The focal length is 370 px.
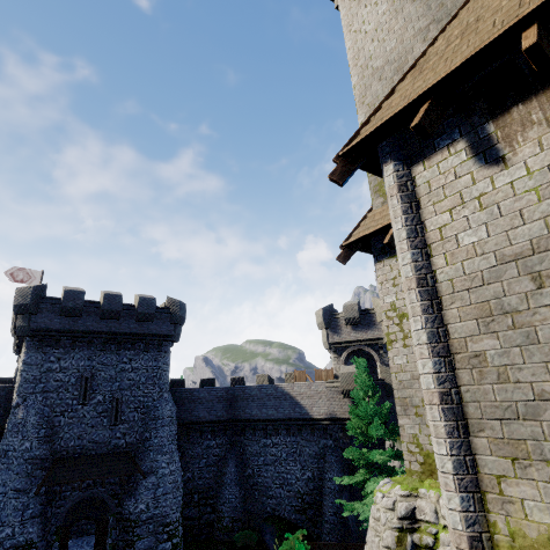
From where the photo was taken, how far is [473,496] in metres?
4.46

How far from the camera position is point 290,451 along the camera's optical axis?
29.1m

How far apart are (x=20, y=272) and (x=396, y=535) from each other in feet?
116

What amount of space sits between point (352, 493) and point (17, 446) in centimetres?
2106

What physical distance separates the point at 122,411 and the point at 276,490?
42.3 feet

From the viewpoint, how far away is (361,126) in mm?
6428

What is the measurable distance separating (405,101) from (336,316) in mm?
29241

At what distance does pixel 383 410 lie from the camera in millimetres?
22516

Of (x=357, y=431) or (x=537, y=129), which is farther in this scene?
(x=357, y=431)

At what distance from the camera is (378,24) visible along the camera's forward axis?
1108 centimetres

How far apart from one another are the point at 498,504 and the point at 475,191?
12.0ft

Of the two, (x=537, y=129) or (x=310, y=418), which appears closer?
(x=537, y=129)

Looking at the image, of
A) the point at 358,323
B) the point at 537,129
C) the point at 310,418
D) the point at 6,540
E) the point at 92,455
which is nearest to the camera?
the point at 537,129

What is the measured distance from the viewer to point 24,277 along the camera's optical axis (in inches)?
1265

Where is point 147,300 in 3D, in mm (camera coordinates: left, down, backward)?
(9794, 1881, -28120)

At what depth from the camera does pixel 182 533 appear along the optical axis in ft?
85.3

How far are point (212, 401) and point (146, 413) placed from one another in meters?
5.85

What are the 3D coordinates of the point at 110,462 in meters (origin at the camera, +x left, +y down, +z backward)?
(10.73, 12.11, -24.38)

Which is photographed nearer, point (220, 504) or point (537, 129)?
point (537, 129)

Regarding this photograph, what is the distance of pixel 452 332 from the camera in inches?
195

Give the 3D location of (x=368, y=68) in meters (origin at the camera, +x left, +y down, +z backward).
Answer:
(-2.87, -6.36, -11.18)

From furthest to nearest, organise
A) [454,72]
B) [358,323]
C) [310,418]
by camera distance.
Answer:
[358,323] → [310,418] → [454,72]

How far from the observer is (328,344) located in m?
33.6
